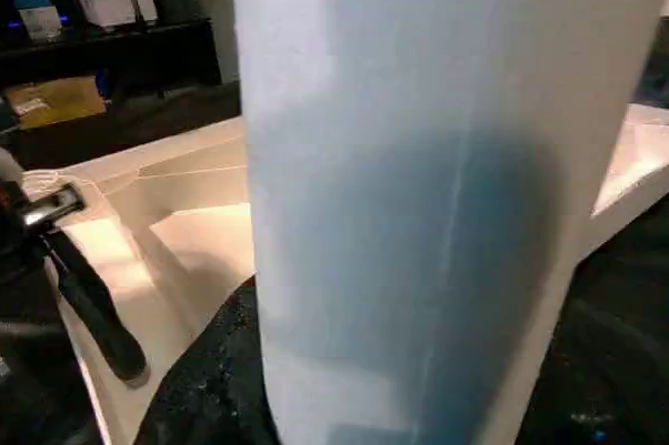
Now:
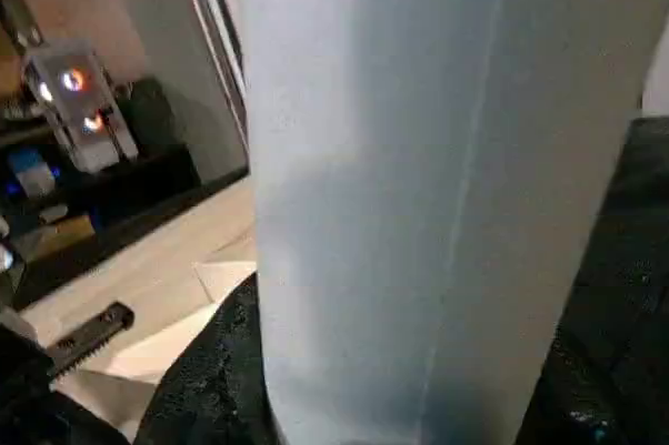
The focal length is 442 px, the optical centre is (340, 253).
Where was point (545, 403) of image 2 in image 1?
on the gripper
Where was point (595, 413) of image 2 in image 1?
on the gripper
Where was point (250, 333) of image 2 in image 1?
on the gripper
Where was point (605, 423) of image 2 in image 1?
on the gripper
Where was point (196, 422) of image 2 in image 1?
on the gripper
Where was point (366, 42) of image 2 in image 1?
out of view
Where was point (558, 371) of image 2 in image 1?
on the gripper
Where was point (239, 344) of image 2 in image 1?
on the gripper
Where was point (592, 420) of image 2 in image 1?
on the gripper
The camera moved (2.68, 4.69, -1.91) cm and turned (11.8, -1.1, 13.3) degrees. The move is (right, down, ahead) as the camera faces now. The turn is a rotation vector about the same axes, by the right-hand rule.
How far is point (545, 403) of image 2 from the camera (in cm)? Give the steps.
Same point in image 1: it moves with the camera, so can't triangulate
Estimated depth ≈ 6.8 cm
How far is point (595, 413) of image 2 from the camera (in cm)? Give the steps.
Same point in image 1: it moves with the camera, so can't triangulate
Estimated depth ≈ 6.4 cm
